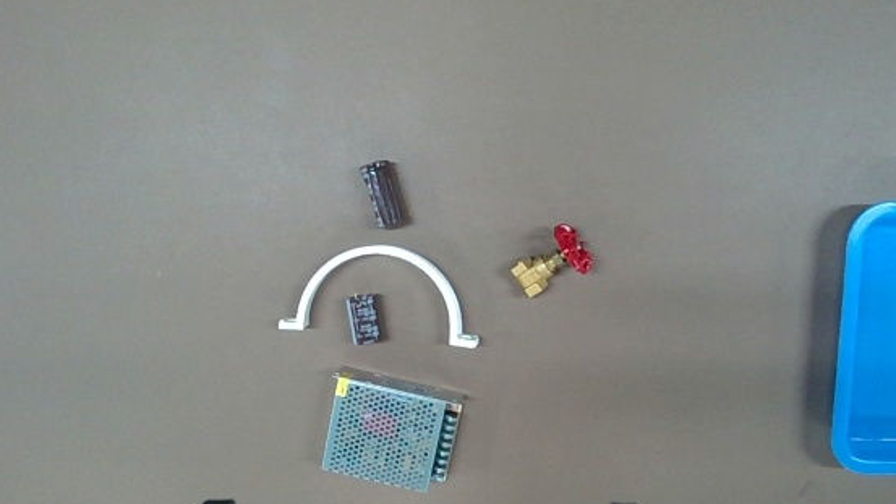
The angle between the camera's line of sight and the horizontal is 84 degrees.
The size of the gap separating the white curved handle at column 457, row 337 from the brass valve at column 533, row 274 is 0.058 meters.
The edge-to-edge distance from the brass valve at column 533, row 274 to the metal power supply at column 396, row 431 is 0.120 meters.
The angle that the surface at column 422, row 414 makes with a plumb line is 86 degrees.
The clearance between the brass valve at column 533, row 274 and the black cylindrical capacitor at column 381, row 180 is 0.111 meters.
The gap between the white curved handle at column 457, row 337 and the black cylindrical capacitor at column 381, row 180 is 0.019 meters.
